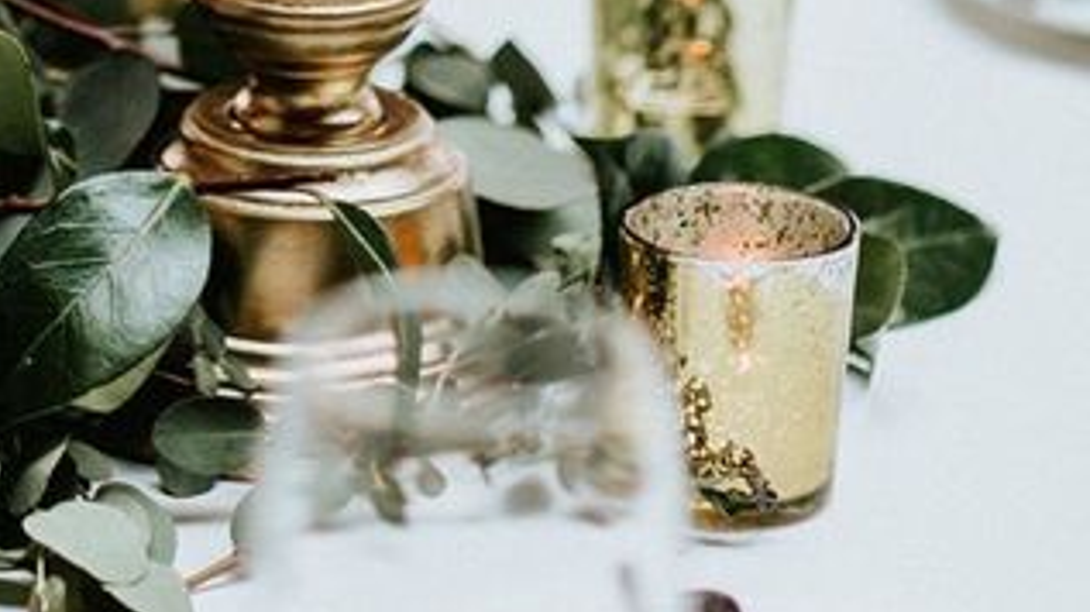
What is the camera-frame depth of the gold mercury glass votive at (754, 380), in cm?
193.0
